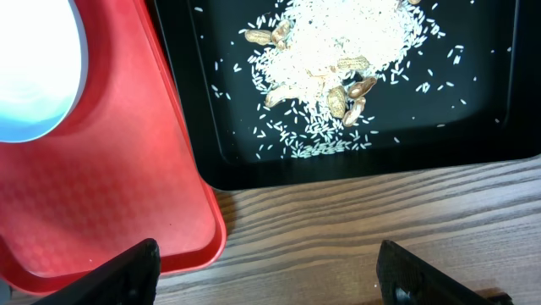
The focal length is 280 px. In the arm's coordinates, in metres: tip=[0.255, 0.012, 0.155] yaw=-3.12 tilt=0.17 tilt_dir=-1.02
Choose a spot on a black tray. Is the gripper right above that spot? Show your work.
Black tray: pixel (491, 24)
Where the gripper would land: (284, 141)
Gap right in the image ~ 0.155 m
Gap up in the image ~ 0.096 m
Image right, in the arm's axes = (cos(yaw), sin(yaw)) = (cos(-3.12), sin(-3.12)) = (-1.000, -0.022)
Image up, in the arm's axes = (-sin(yaw), cos(yaw)) = (0.022, -1.000)
Move = gap right * image right + gap up * image up = 0.155 * (-1.000, -0.022) + 0.096 * (0.022, -1.000) = (-0.153, -0.099) m
Target = tip + move = (0.255, 0.012) + (-0.153, -0.099) = (0.102, -0.087) m
Distance to move = sqrt((-0.153)**2 + (-0.099)**2) = 0.182 m
Lined up (within 0.02 m)? 0.182 >= 0.02, so no
